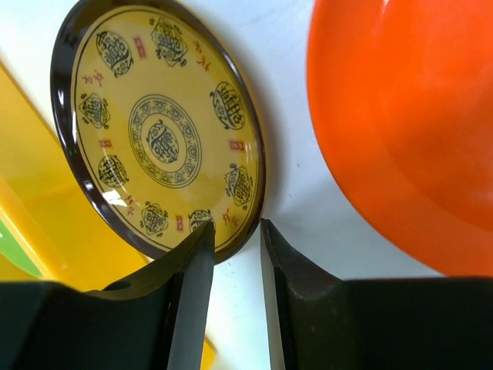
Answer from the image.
To blur out the part of the orange plate located at x=401, y=68 for privacy, which half of the image can stay sharp, right or left?
A. right B. left
Answer: B. left
The orange plate located at x=401, y=68 sits toward which compass direction, east or west, if this photo was taken with the camera level and looking south?
A. west B. east
Answer: A. west
Moving the gold-patterned plate located at x=156, y=119 which way, left or right, would make it less off-centre in the picture?
A. right B. left
Answer: A. right
